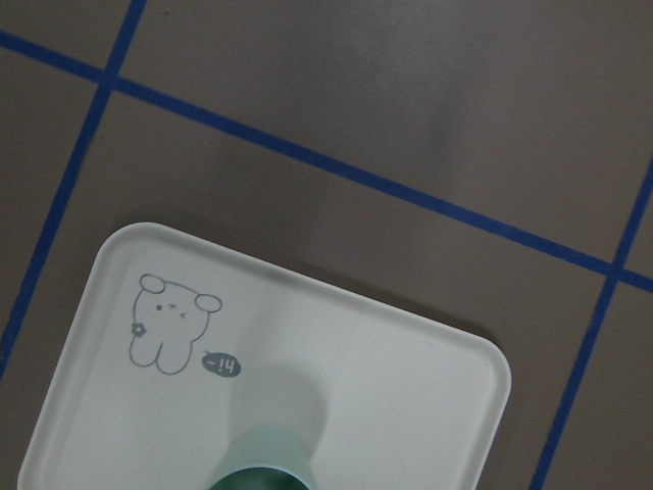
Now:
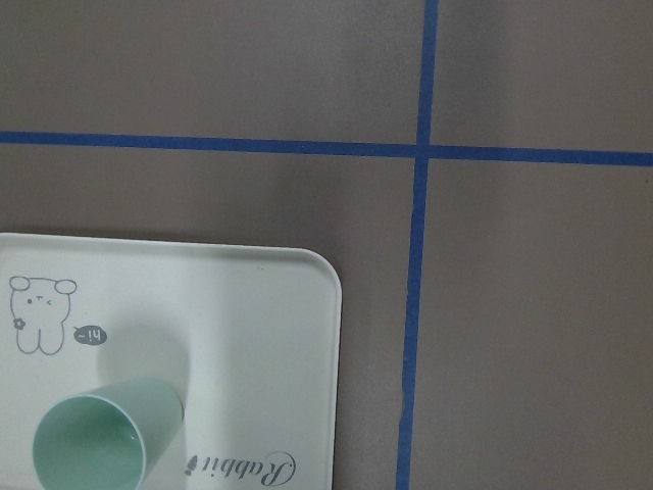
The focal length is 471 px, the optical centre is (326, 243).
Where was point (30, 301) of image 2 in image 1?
[159, 308]
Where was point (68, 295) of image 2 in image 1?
[209, 313]
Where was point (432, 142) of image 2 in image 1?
[626, 266]
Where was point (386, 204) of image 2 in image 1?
[566, 313]
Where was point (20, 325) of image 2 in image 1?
[140, 331]
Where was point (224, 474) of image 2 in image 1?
out of view
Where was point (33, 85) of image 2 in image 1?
[230, 64]
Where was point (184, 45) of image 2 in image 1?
[415, 84]
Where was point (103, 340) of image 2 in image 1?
[235, 373]
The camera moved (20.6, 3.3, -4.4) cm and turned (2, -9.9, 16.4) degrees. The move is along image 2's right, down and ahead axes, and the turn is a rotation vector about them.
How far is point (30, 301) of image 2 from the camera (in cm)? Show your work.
Same point in image 1: (159, 308)
Lens distortion: small
Corrected for the turn = (159, 308) rotated by (-2, 9.9, -16.4) degrees = (270, 353)
Shift in x = 270 - 30 = 240 px
Pixels from centre = 270 - 326 = -56 px
Depth = (focal length * move right - pixels from centre * move ahead) / shift = (471 * 20.6 - (-56) * (-4.4)) / 240 = (9702.6 - 246.4) / 240 = 9456.2 / 240 = 39.4 cm
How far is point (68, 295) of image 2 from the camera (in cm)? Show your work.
Same point in image 1: (209, 313)
Lens distortion: small
Corrected for the turn = (209, 313) rotated by (-2, 9.9, -16.4) degrees = (317, 346)
Shift in x = 317 - 68 = 249 px
Pixels from centre = 317 - 326 = -9 px
Depth = (focal length * move right - pixels from centre * move ahead) / shift = (471 * 20.6 - (-9) * (-4.4)) / 249 = (9702.6 - 39.6) / 249 = 9663 / 249 = 38.8 cm
